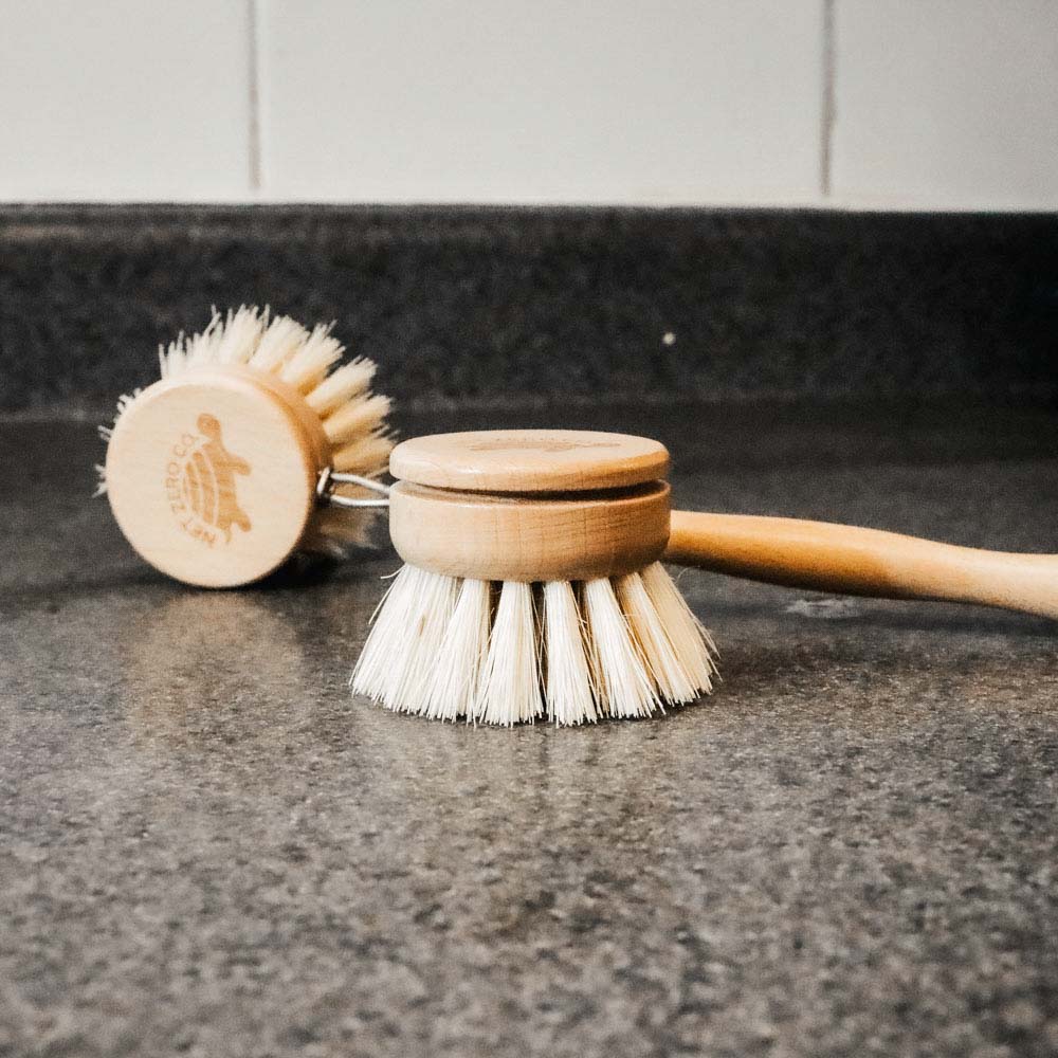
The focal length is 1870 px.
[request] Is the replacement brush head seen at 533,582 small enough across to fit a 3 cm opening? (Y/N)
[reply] N
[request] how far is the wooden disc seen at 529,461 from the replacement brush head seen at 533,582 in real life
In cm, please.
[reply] 3.0 cm
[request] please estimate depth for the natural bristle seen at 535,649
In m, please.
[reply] 0.342 m
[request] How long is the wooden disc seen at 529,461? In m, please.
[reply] 0.049 m
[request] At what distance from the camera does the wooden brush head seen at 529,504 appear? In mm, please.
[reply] 328 mm
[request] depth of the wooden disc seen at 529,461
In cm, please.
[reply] 32.7 cm
